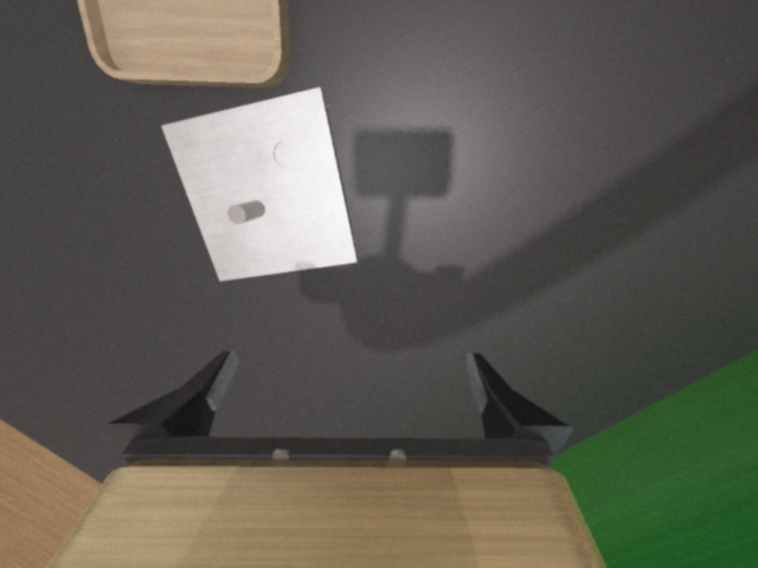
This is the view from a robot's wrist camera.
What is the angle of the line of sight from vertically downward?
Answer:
approximately 22°
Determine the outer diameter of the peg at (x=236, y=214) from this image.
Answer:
approximately 1.5 centimetres
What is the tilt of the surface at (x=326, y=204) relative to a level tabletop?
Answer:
approximately 0°
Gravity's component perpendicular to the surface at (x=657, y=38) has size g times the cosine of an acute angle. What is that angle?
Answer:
approximately 0°
